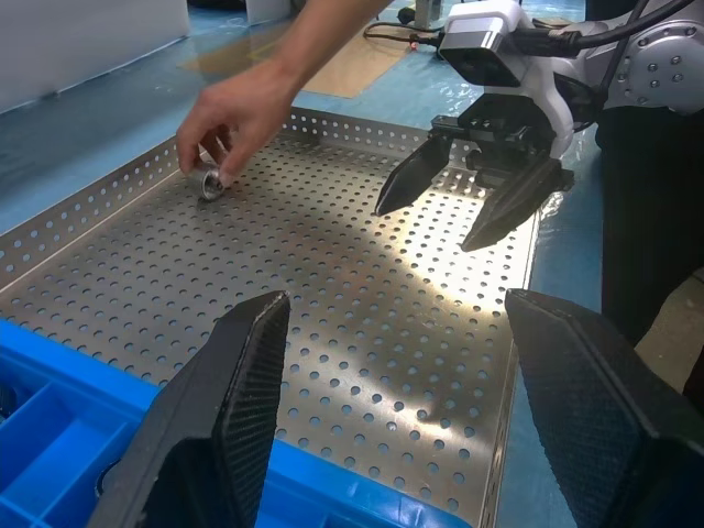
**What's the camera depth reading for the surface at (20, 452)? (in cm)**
The camera is 22.2cm from the surface at (20, 452).

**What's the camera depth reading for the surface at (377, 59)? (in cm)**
The camera is 81.1cm from the surface at (377, 59).

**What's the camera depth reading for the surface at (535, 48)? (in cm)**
The camera is 23.5cm from the surface at (535, 48).

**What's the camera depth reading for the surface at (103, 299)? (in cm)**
The camera is 33.6cm from the surface at (103, 299).

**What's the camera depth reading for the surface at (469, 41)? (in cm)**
The camera is 23.4cm from the surface at (469, 41).

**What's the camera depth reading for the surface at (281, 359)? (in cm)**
The camera is 9.7cm from the surface at (281, 359).

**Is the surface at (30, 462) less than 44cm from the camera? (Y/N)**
Y

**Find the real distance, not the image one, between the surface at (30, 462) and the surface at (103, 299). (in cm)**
It comes to 13.8cm.

